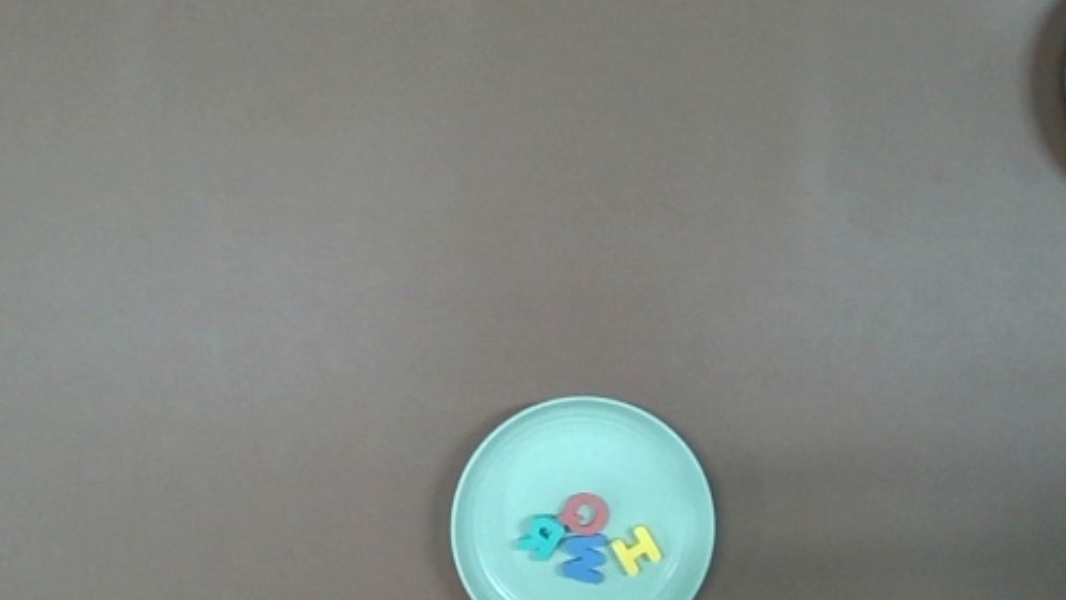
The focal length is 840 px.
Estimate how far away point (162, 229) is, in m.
0.644
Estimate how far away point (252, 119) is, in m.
0.638
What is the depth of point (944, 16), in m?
0.630
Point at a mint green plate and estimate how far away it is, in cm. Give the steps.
Location: (570, 446)
Edge pixels: (452, 526), (712, 526)
Size in the image = 712 - 452 = 260 px
Real size ~ 19.7 cm
Depth = focal length * real size / size in the image = 840 * 19.7 / 260 = 63.6 cm
